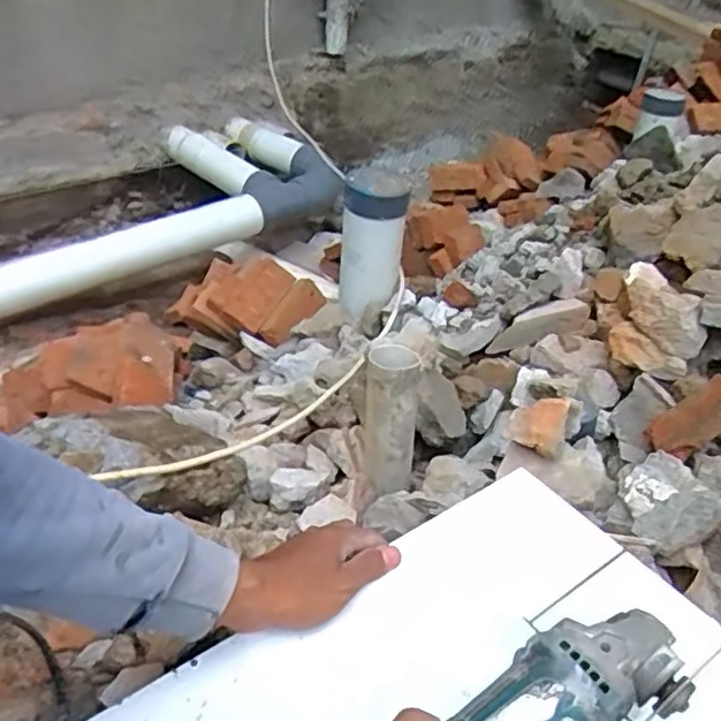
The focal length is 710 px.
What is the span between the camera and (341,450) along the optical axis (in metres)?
0.986

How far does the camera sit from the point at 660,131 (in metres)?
2.077

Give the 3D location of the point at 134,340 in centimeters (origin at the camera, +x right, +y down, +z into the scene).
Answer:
(-41.7, -3.4, 134.1)

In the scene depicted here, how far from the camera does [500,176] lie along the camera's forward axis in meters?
2.701

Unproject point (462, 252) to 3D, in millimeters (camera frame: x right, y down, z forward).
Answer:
(289, -299, 2016)

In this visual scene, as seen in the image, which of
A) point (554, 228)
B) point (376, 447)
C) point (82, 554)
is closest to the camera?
point (82, 554)

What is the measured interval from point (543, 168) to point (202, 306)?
4.841ft

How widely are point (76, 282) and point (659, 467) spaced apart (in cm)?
214.7

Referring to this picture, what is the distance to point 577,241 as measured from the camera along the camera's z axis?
1.358 metres

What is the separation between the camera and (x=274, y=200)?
241.8 cm

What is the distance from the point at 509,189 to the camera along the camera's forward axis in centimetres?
259.9

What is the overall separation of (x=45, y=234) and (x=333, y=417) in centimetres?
195.7

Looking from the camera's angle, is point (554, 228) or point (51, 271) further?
point (51, 271)

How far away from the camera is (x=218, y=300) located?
5.856ft

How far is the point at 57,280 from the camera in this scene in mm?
2529

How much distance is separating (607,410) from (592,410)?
0.047 meters

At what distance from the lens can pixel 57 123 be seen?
2398mm

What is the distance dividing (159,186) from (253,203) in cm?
70.9

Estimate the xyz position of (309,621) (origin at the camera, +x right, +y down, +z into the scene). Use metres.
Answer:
(-0.039, 0.200, 0.532)

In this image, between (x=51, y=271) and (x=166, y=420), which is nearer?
(x=166, y=420)

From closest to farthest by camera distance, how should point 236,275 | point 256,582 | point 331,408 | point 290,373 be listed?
point 256,582 → point 331,408 → point 290,373 → point 236,275

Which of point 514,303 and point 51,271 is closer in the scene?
point 514,303

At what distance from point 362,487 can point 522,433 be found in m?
0.206
